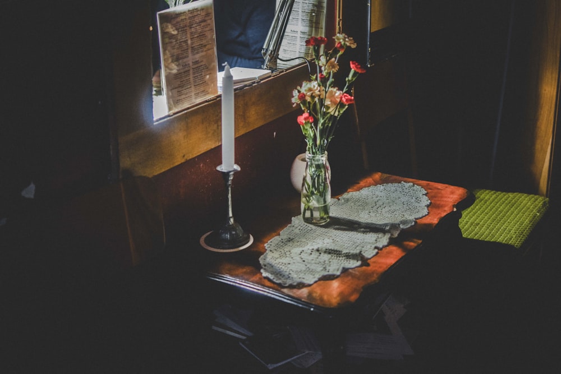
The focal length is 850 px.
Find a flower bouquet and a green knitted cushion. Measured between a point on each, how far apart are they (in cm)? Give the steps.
Flower bouquet: pixel (322, 121), depth: about 174.0 cm
Green knitted cushion: pixel (502, 216), depth: about 228.3 cm
Gap in the image plane: about 54.9 cm
Depth gap = 228.3 - 174.0 = 54.3 cm
Total distance = sqrt(gap in the image plane^2 + depth gap^2) = sqrt(54.9^2 + 54.3^2) = 77.2 cm
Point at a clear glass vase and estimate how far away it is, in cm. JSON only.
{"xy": [316, 190], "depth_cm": 175.1}
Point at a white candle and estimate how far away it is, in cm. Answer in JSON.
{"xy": [228, 119], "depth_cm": 160.1}
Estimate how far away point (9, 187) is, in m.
1.382
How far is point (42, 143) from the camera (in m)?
1.414
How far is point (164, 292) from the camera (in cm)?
171.2
